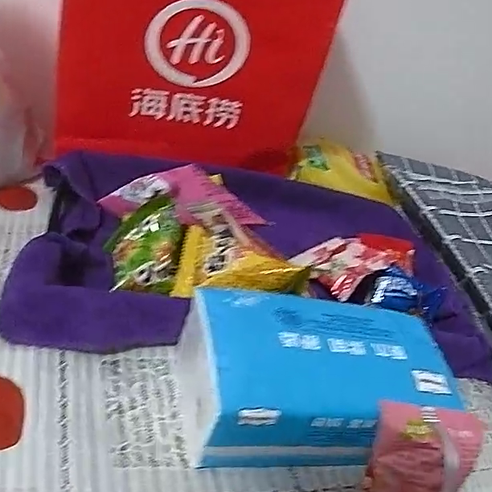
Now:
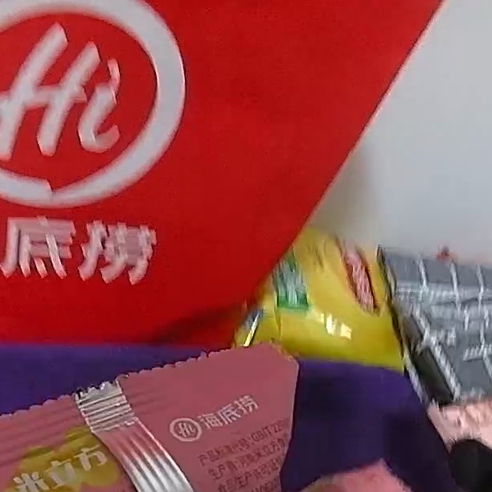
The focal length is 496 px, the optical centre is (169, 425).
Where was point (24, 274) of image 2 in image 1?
[178, 120]
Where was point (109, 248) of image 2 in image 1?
[219, 110]
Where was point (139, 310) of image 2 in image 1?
[232, 145]
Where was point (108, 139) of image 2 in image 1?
[218, 60]
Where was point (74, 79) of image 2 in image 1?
[205, 35]
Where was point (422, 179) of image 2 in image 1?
[406, 116]
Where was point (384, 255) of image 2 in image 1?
[380, 156]
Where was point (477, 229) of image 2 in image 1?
[459, 156]
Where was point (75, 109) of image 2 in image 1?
[205, 47]
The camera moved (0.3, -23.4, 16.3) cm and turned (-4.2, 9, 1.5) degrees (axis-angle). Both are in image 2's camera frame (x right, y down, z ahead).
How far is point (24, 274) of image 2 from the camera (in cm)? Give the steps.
In image 1: (178, 120)
Lens distortion: too large to triangulate
Depth ≈ 19.3 cm
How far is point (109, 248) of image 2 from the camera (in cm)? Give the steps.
In image 1: (219, 110)
Lens distortion: too large to triangulate
Depth ≈ 19.0 cm
